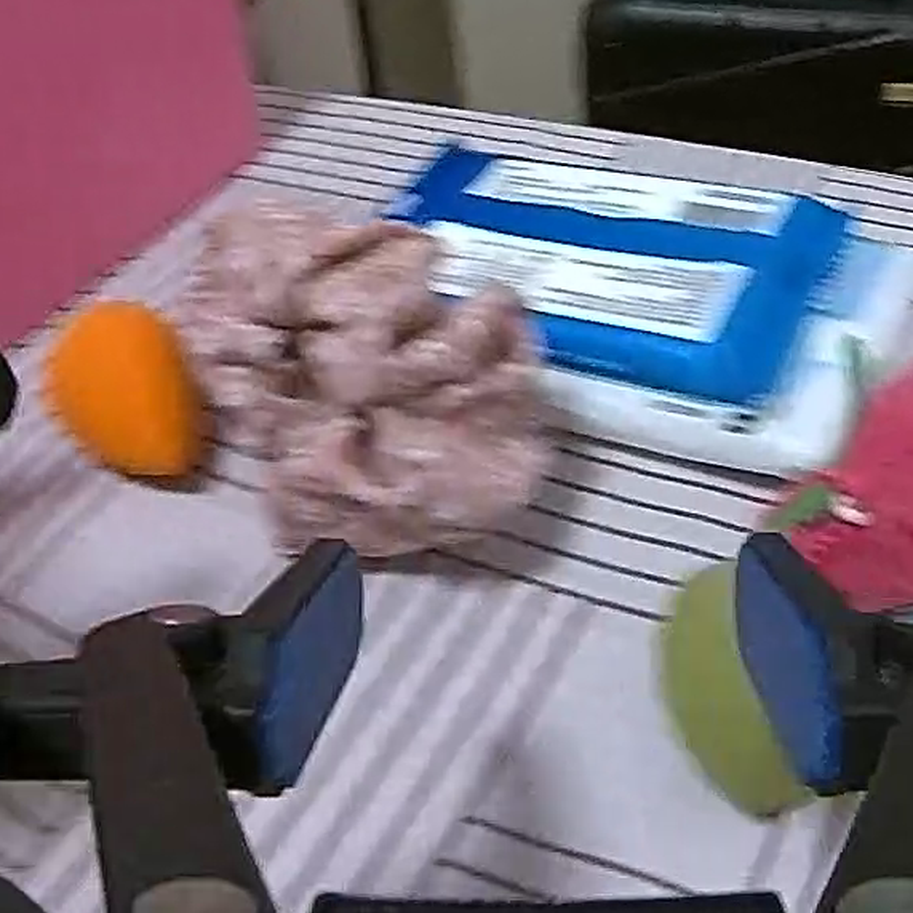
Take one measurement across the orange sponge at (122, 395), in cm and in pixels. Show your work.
Real size ~ 5.1 cm
Opposite edges: (83, 309), (166, 490)
Size in pixels = sqrt((166 - 83)**2 + (490 - 309)**2) = 199 px
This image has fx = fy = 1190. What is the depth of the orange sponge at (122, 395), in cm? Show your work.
Depth = focal length * real size / size in pixels = 1190 * 5.1 / 199 = 30.5 cm
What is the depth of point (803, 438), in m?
0.269
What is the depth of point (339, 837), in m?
0.208
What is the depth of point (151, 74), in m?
0.385
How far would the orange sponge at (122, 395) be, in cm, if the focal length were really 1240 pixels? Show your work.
Depth = focal length * real size / size in pixels = 1240 * 5.1 / 199 = 31.8 cm
